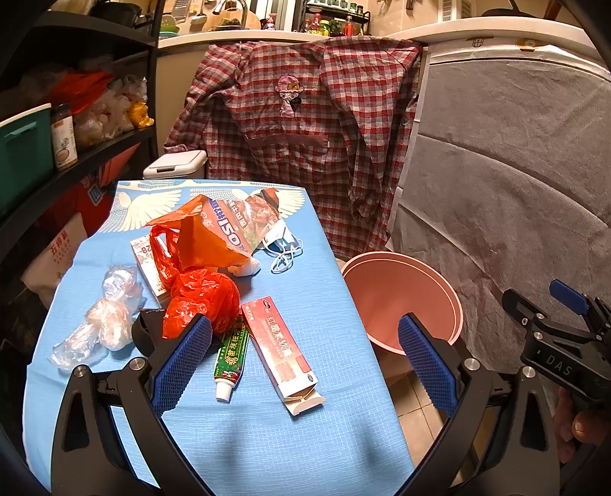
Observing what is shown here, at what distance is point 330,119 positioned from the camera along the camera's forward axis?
65.5 centimetres

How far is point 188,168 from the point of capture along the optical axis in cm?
63.9

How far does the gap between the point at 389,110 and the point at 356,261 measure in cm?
39.3

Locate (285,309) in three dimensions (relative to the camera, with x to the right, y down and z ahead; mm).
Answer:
(-25, 73, 276)

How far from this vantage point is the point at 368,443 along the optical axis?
0.494ft

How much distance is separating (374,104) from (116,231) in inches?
26.86

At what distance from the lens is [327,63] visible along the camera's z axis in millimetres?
533

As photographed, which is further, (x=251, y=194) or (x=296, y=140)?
(x=296, y=140)

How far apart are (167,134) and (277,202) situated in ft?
2.349

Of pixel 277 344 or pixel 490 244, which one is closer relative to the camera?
pixel 277 344

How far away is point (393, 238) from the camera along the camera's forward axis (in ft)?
2.015

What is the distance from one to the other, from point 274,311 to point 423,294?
1.247 feet

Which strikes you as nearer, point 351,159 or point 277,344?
point 277,344

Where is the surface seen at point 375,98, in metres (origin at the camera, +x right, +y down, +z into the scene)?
(0.183, -0.399, 0.513)

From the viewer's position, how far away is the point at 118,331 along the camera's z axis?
0.592 feet

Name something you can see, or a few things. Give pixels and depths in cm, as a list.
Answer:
- red box (280,349): 20.2 cm

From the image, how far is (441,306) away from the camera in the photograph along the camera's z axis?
16.54 inches

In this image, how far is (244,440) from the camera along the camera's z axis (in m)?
0.149
